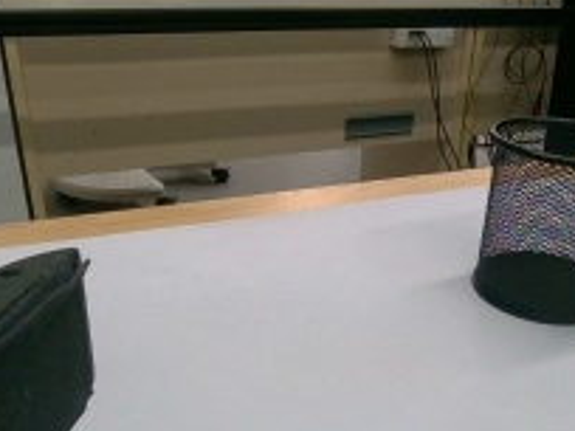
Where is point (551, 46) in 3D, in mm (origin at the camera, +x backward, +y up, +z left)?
(-1758, 491, -768)

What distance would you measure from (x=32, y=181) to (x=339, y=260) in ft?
3.892

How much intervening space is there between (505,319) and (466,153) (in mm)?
1547

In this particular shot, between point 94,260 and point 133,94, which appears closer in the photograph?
point 94,260

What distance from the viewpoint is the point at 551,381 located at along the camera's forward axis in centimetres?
29.1

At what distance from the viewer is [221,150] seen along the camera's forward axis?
5.167 feet

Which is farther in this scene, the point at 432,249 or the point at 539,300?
the point at 432,249

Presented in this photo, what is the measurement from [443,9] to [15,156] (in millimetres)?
971

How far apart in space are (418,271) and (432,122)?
142.2 centimetres

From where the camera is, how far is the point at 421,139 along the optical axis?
5.774 feet

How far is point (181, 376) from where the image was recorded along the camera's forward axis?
0.966ft

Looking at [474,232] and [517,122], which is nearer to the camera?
[517,122]

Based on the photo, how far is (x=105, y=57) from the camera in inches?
54.47

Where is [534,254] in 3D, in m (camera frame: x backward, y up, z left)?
(-0.329, -0.022, -0.135)

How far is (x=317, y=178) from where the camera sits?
7.726 feet

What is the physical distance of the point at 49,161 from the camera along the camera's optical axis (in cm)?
143.8

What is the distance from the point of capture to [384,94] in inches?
65.21
